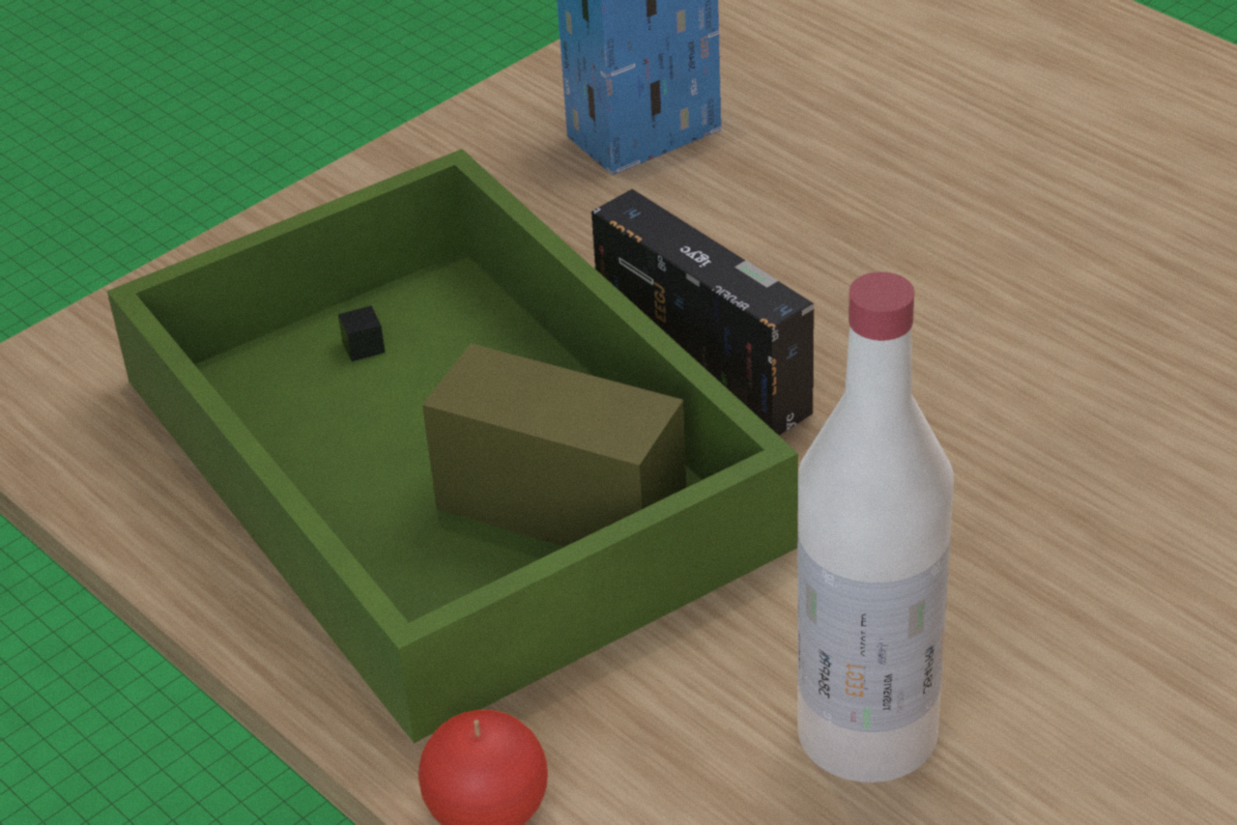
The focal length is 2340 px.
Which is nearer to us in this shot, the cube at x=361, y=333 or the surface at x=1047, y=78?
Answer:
the cube at x=361, y=333
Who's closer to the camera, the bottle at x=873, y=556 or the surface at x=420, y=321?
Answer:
the bottle at x=873, y=556
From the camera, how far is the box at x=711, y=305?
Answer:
1.44 meters
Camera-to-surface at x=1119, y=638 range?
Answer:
1.31 meters
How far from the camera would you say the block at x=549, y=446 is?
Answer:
1.34 meters
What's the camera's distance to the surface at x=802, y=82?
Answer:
1.76 meters
